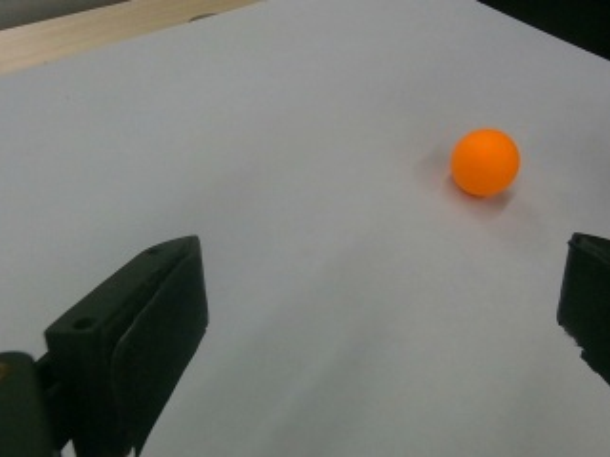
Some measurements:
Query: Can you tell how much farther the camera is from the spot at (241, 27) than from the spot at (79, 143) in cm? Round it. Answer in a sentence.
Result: Relative to the camera, the spot at (241, 27) is deeper than the spot at (79, 143) by 10 centimetres.
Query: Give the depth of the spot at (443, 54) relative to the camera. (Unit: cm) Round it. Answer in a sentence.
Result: The spot at (443, 54) has a depth from the camera of 36 centimetres.
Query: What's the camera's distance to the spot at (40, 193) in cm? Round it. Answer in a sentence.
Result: The spot at (40, 193) has a depth from the camera of 23 centimetres.
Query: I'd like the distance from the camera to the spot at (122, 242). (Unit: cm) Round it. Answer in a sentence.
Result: Seen from the camera, the spot at (122, 242) lies at a depth of 22 centimetres.
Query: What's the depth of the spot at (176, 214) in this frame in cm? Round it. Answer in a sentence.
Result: The distance between the lens and the spot at (176, 214) is 23 centimetres.
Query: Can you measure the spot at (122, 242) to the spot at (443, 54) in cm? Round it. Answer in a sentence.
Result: The 3D distance between the spot at (122, 242) and the spot at (443, 54) comes to 30 centimetres.
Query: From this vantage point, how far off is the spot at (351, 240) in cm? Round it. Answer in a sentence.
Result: From the lens, the spot at (351, 240) is about 22 centimetres away.
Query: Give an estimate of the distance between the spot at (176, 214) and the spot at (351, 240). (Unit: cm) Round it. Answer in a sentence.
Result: The distance separating the spot at (176, 214) and the spot at (351, 240) is roughly 10 centimetres.
